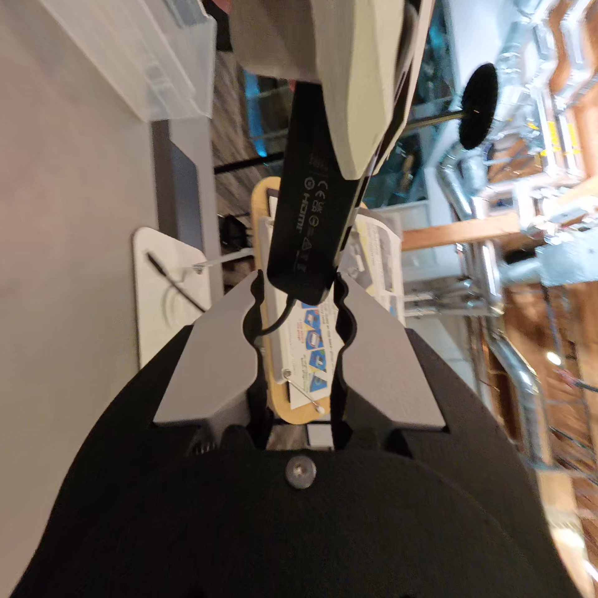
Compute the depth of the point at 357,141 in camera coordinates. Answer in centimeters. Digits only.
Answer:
8.5
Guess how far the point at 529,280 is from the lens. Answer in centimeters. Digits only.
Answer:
229.6
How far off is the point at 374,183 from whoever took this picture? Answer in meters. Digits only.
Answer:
4.684
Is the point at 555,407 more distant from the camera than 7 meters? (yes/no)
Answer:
no
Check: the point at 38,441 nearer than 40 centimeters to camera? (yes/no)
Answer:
yes
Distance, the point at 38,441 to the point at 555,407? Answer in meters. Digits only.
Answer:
4.750
